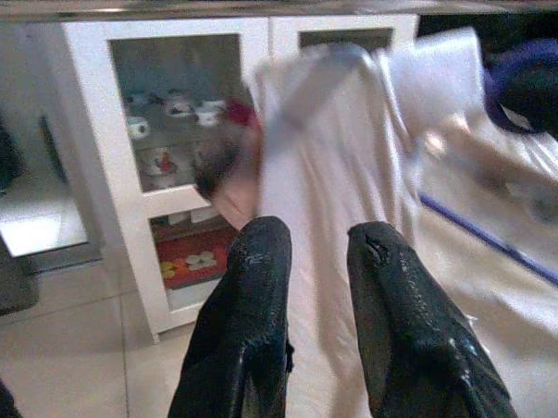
Which is further into the scene, the spot at pixel x=117, y=292 or the spot at pixel x=59, y=409? spot at pixel x=117, y=292
How far does the camera sit from the spot at pixel x=402, y=240? (in inches) Just the number. 3.2
Work out how far the spot at pixel x=213, y=254 is from the camera's viewpoint. (in inches) Just the number. 43.4
Guess how far the spot at pixel x=218, y=325 is from the lens. (in inches) Just the number. 2.5
Is the spot at pixel x=361, y=320 at less than 7.6 in from the camera? Write 1 for yes and 0 for no. 1
If you measured straight from the spot at pixel x=402, y=240 to the spot at pixel x=218, y=325 with a ruler, what would you get? (in inches) Just the number. 1.7
